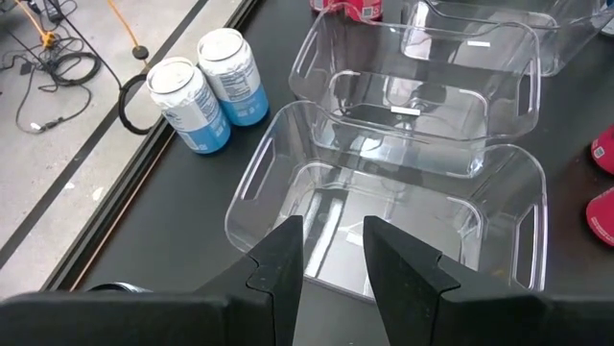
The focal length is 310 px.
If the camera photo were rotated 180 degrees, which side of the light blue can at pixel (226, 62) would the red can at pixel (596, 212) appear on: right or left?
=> left
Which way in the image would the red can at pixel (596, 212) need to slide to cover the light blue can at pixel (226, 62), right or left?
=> left
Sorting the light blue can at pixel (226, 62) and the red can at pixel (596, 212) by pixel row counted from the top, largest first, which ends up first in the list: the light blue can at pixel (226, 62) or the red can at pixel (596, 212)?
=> the red can
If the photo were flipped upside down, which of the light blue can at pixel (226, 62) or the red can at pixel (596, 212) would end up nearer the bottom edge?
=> the light blue can
